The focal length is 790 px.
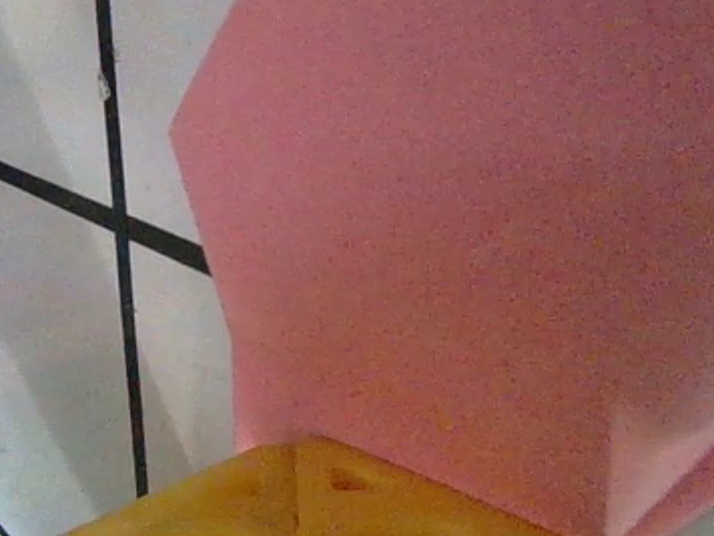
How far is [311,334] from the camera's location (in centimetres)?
8.9

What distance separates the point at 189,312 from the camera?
0.366 feet

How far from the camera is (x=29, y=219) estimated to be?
14.0cm

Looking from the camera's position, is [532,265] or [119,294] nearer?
[532,265]

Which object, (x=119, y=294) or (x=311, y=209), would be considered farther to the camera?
(x=119, y=294)

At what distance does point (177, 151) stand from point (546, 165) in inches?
2.07

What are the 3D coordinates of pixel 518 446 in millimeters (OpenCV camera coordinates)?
(14, 16, 73)

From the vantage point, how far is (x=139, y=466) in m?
0.135

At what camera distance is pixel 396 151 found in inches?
2.92

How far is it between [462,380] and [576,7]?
35 mm

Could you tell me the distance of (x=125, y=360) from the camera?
0.129 metres

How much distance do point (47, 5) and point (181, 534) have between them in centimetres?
8.5

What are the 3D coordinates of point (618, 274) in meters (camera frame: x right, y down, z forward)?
(0.020, 0.000, 0.062)

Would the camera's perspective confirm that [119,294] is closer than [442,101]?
No

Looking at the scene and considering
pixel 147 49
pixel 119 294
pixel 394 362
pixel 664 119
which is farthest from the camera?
pixel 119 294

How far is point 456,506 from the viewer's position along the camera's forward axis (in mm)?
77

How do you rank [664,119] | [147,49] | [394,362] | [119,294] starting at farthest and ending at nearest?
[119,294]
[147,49]
[394,362]
[664,119]

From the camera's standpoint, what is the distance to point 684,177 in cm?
5.7

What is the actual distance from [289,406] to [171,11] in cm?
5.1

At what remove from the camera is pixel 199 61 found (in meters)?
0.095

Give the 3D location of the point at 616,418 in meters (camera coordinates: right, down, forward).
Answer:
(0.020, 0.012, 0.066)

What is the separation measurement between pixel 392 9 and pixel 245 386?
2.03 inches
